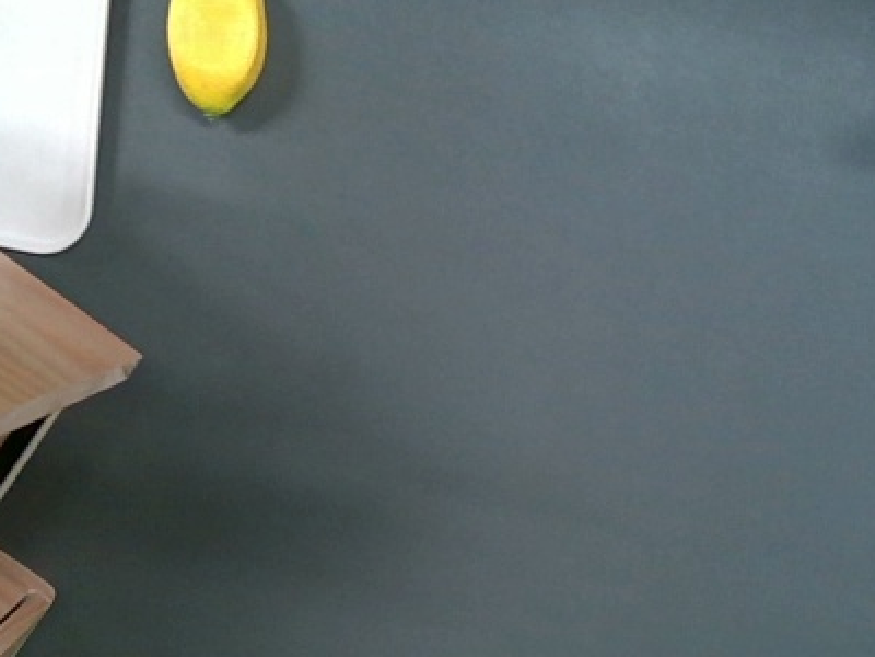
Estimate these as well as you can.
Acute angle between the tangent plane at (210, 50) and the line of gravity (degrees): 89
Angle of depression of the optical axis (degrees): 81
